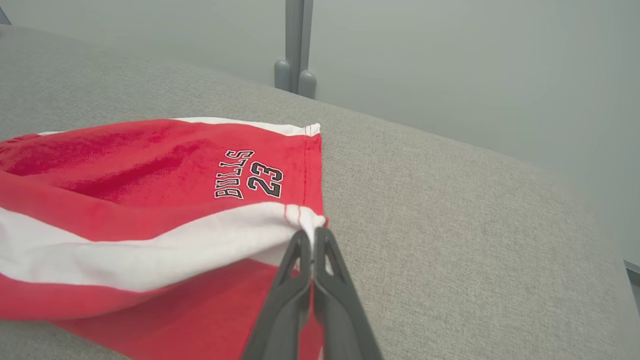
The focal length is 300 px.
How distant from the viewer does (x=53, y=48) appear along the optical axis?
1.401 ft

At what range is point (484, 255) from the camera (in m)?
0.269

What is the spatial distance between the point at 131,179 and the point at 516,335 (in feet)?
1.126

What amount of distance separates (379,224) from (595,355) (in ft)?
0.656

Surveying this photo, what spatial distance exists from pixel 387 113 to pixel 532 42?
0.893ft

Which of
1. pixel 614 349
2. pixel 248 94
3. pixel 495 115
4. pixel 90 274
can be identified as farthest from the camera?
pixel 495 115

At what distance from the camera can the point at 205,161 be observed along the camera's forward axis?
0.281m

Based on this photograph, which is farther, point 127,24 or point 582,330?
point 127,24

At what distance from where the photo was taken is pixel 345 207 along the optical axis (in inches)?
11.08

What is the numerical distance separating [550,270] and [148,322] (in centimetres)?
33.7

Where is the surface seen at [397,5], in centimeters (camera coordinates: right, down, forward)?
(13.2, -29.6, 54.0)

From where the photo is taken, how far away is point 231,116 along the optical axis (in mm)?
353

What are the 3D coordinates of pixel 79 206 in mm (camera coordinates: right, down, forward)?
(-173, 19, 204)

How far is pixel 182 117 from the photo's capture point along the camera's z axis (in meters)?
0.337

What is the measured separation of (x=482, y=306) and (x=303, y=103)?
1.005ft

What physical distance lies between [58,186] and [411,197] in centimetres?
31.3

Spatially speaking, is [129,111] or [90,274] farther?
[129,111]

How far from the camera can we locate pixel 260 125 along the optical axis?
1.102 feet

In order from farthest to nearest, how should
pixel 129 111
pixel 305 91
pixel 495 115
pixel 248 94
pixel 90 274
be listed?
pixel 305 91 > pixel 495 115 > pixel 248 94 > pixel 129 111 > pixel 90 274

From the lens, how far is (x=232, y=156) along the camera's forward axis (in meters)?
0.289

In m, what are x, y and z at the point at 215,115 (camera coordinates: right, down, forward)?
(-0.121, -0.075, 0.349)

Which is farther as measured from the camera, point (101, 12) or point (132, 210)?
point (101, 12)

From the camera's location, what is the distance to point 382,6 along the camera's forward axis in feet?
1.809
